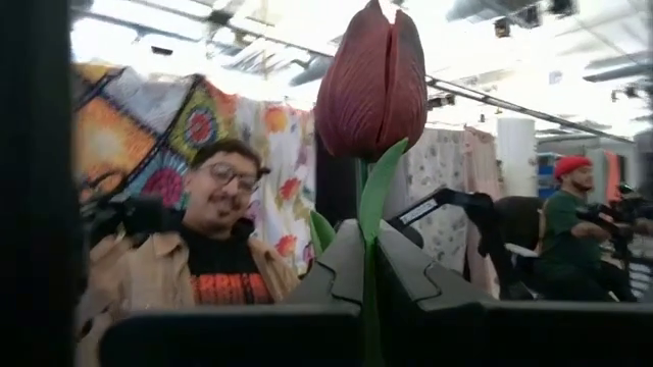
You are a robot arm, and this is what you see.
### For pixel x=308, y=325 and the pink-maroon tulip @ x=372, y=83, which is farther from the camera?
pink-maroon tulip @ x=372, y=83

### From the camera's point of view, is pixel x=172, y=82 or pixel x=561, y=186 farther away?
pixel x=561, y=186

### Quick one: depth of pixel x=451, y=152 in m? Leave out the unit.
3.01

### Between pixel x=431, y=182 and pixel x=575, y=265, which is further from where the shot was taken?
pixel x=431, y=182

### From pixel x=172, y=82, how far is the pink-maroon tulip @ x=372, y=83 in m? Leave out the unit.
1.66

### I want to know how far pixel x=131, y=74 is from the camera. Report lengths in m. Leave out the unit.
1.41

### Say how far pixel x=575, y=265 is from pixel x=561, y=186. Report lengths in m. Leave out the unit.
0.57

